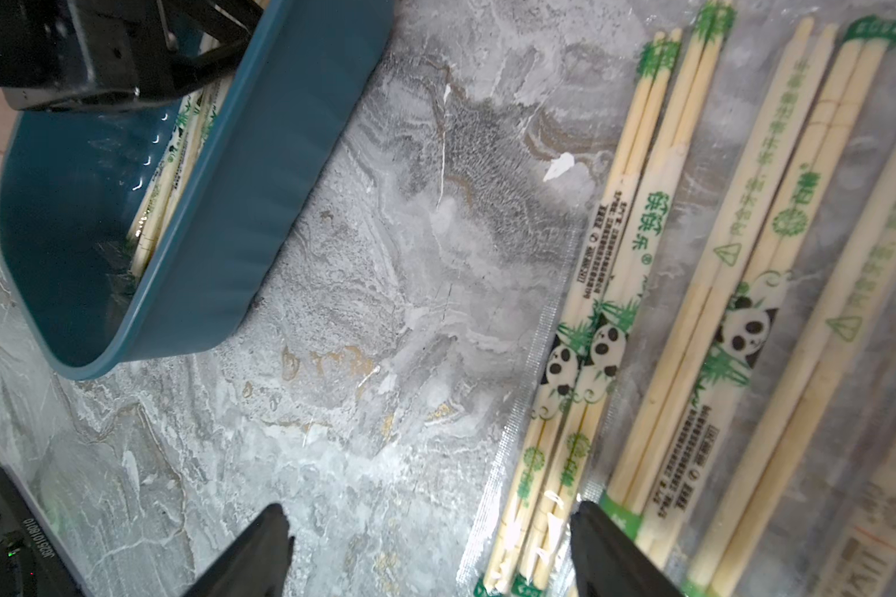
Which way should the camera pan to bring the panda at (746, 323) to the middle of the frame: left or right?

Right.

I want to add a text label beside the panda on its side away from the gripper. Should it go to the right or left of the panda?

Right.

